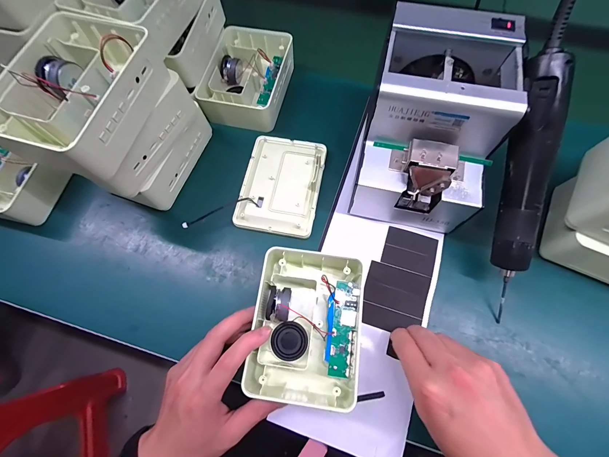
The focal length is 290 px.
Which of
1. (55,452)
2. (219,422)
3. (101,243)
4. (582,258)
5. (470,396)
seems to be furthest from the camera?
(55,452)

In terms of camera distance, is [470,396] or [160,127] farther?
[160,127]

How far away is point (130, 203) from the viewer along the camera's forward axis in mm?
388

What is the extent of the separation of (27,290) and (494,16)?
587 millimetres

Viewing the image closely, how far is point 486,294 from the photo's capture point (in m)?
0.331

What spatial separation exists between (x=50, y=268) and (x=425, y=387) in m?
0.430

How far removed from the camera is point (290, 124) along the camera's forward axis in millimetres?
426

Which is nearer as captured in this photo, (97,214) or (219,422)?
(219,422)

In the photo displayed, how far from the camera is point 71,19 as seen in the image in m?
0.276

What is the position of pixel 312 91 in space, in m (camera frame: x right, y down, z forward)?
(0.013, -0.212, 0.444)

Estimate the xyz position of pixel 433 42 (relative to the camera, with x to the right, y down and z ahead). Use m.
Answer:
(0.130, -0.188, 0.289)

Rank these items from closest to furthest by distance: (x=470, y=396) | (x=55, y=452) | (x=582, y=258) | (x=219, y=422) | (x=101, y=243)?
(x=470, y=396) < (x=219, y=422) < (x=582, y=258) < (x=101, y=243) < (x=55, y=452)

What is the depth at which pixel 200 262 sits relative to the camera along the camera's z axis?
0.352 meters

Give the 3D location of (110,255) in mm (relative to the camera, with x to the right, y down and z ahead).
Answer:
(-243, 34, 357)

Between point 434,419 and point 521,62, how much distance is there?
314mm

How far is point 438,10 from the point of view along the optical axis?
0.917 feet

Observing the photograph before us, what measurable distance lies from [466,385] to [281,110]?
0.397 metres

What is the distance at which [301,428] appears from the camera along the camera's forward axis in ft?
0.957

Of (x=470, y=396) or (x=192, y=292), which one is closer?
(x=470, y=396)

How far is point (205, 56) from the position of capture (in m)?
0.388

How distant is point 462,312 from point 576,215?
146mm

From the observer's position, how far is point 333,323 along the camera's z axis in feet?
0.967

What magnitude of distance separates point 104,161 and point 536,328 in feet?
1.522
